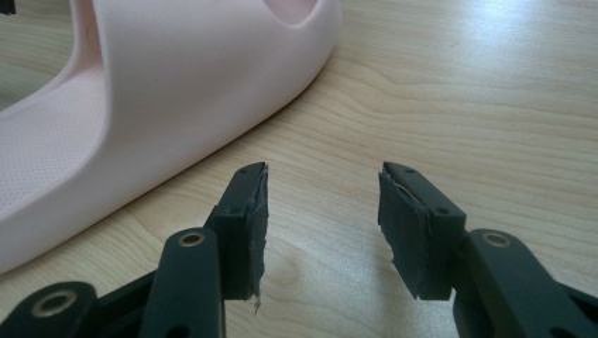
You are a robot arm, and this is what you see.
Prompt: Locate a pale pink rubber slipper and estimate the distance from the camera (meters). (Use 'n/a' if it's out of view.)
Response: [141, 92], 0.12 m

